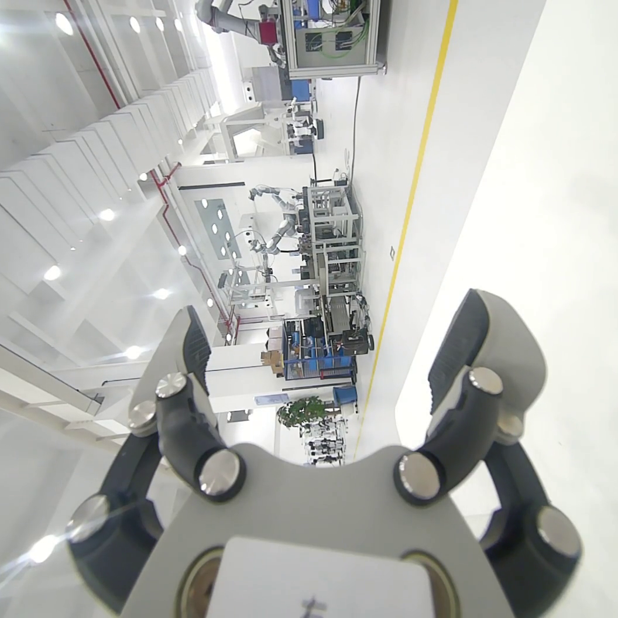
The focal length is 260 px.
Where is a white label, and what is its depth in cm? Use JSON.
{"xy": [264, 578], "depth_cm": 4.6}
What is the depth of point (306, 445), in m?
6.780
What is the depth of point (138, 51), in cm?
501.0
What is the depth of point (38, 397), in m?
4.041
